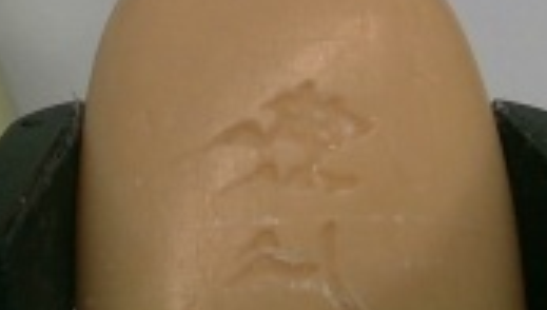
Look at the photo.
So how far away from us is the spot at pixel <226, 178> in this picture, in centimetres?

8cm

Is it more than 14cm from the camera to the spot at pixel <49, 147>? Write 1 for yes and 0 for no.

0

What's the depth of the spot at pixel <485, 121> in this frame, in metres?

0.09m

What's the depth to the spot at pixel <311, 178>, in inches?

3in

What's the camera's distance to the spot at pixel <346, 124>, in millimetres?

80mm

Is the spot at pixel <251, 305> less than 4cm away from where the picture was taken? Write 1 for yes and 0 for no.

0

